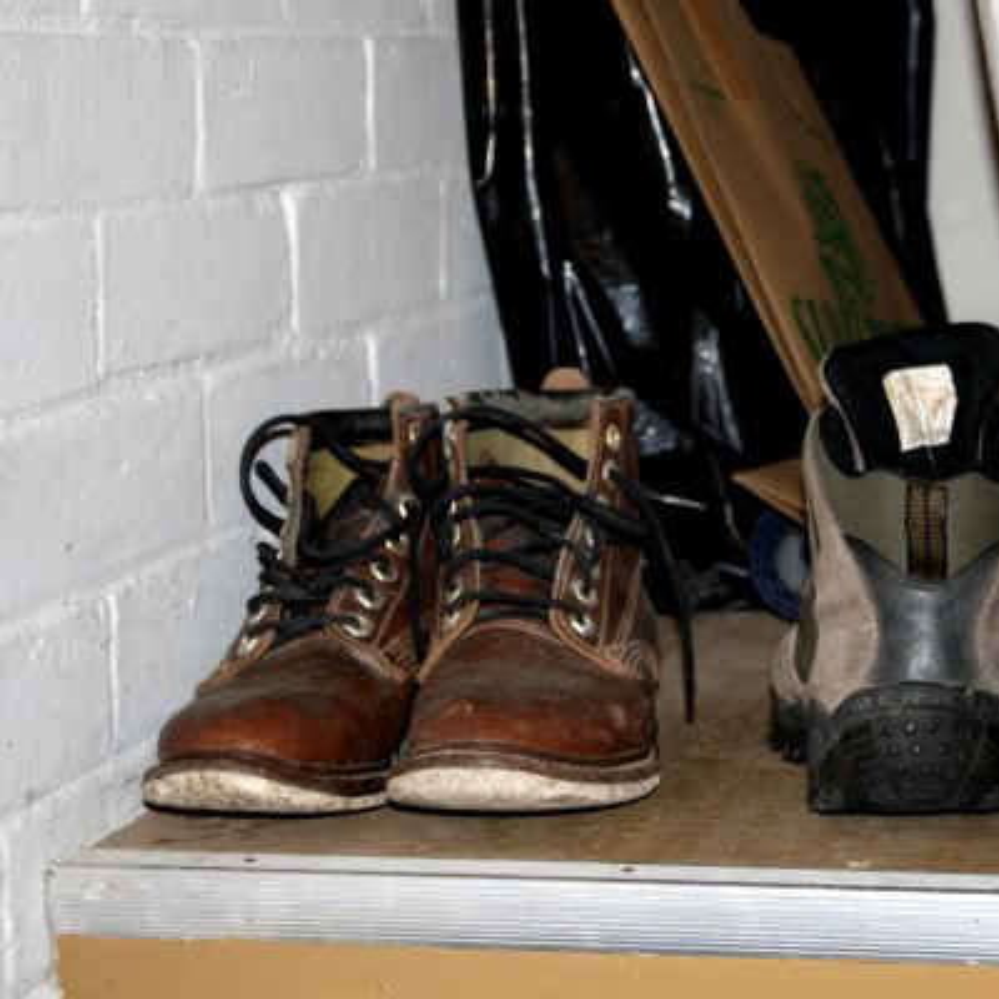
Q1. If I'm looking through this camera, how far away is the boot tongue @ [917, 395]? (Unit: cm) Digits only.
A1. 127.9

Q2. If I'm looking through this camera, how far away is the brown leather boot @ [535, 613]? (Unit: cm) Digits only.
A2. 131.4

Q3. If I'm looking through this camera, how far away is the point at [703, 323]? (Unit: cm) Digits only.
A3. 160.9

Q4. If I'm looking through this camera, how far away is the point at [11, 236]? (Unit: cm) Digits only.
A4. 119.9

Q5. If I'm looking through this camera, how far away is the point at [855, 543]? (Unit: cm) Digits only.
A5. 124.9

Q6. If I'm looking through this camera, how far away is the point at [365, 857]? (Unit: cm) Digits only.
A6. 122.3

